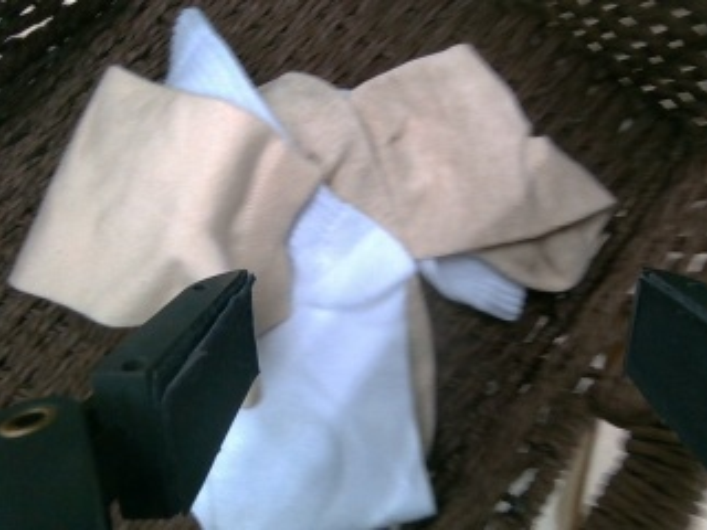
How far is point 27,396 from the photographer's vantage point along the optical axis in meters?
0.19

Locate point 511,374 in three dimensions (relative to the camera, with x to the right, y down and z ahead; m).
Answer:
(0.069, 0.048, 0.203)

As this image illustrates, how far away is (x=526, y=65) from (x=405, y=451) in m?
0.18

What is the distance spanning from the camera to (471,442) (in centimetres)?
19.6

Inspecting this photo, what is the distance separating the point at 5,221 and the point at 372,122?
0.497ft

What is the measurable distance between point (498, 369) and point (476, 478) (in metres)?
0.05

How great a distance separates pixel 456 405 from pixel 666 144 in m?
0.16

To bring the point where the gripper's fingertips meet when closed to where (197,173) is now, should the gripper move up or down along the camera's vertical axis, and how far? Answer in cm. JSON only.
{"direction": "up", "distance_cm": 3.6}

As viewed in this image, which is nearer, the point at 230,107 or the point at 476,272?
the point at 230,107

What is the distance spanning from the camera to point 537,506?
0.449ft

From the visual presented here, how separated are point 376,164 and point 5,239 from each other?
15.0 cm

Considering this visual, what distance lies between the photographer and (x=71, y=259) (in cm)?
16.0

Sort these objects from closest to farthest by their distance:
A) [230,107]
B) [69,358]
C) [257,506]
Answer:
[230,107], [257,506], [69,358]

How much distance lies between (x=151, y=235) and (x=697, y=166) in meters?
0.21

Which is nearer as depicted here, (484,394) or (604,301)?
(604,301)

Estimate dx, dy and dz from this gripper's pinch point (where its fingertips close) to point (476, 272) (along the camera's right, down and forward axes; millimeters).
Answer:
(32, -4, 86)

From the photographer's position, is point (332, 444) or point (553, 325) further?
point (553, 325)

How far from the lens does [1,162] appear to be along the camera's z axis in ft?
0.68

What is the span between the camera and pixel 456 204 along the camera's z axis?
0.633ft

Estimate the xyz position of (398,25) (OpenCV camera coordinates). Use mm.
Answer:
(22, -112, 223)

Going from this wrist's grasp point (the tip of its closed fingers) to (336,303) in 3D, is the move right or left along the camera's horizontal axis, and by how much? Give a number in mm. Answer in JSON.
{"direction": "left", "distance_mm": 26}

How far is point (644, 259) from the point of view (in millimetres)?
173

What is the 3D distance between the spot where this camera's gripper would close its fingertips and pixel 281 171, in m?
0.08

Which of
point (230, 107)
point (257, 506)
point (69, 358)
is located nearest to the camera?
point (230, 107)

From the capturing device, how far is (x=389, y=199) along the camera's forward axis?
0.628ft

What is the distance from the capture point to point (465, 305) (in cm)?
20.5

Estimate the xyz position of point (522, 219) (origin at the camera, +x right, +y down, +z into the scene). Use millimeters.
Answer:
(68, -18, 187)
